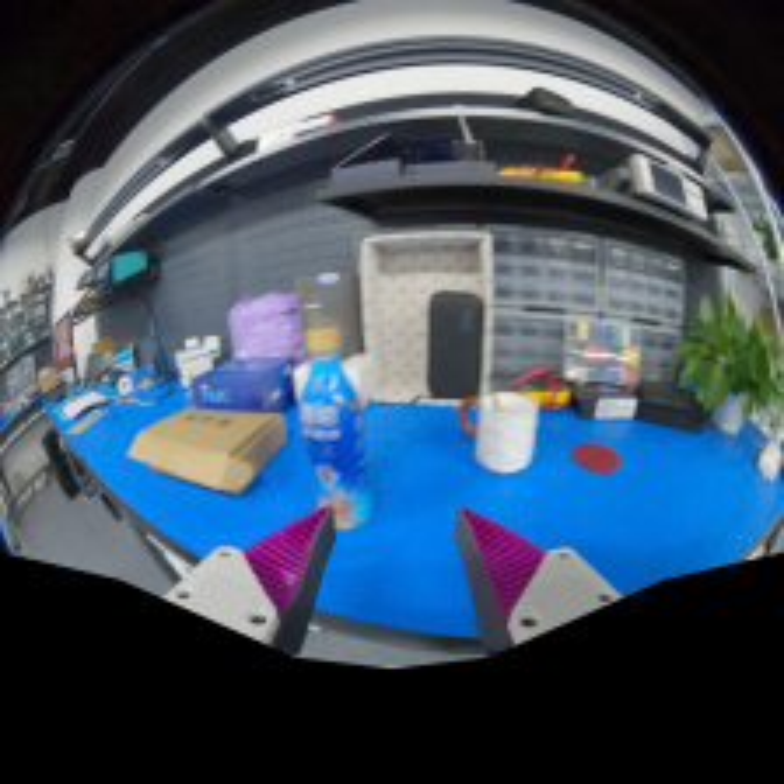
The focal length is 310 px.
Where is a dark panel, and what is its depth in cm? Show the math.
Location: (435, 334)
Endpoints: (455, 292), (455, 397)
Size in the image = 397 - 292 = 105 px
Actual size ≈ 20.1 cm
Depth = focal length * actual size / size in the image = 310 * 20.1 / 105 = 59.3 cm
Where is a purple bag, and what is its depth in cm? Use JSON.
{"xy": [264, 330], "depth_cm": 71.3}
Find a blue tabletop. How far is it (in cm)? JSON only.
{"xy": [631, 491], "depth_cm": 27.1}
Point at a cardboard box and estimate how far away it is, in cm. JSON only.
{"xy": [211, 449], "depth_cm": 32.1}
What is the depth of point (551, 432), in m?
0.44
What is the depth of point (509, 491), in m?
0.32
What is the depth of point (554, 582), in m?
0.07
